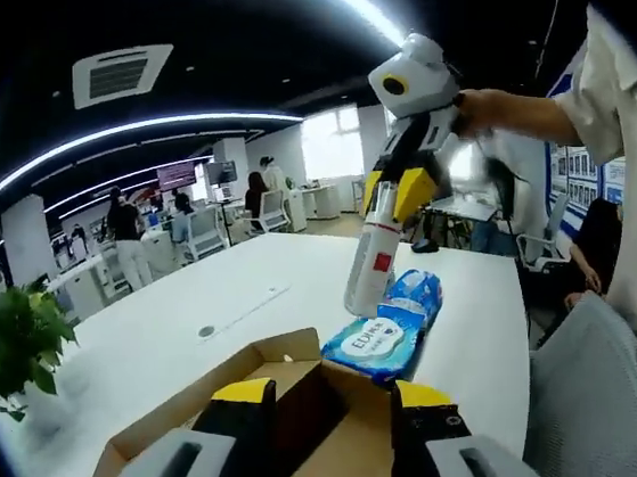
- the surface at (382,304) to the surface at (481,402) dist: 25.0 cm
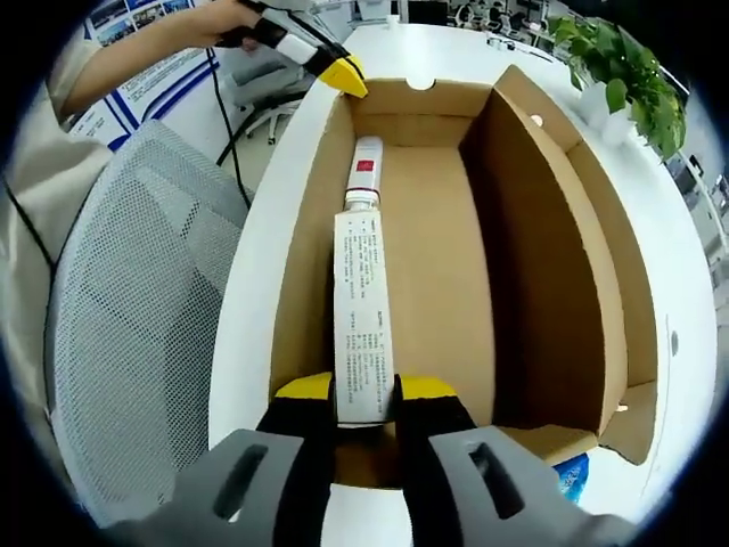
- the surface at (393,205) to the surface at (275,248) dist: 11.7 cm
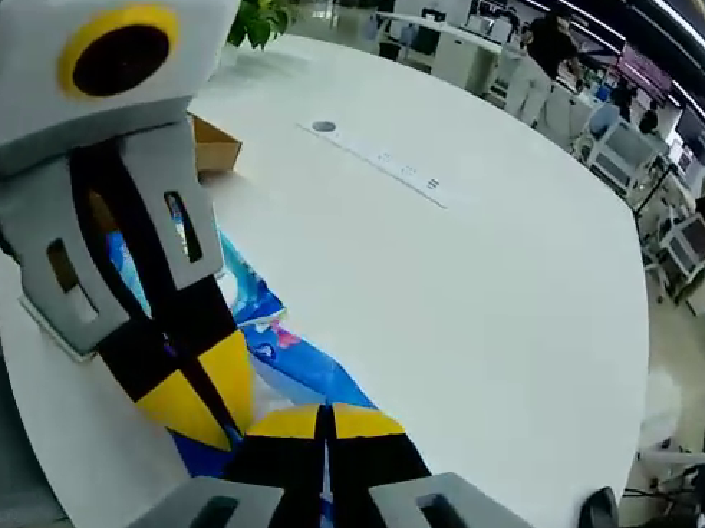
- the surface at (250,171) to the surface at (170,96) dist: 34.0 cm
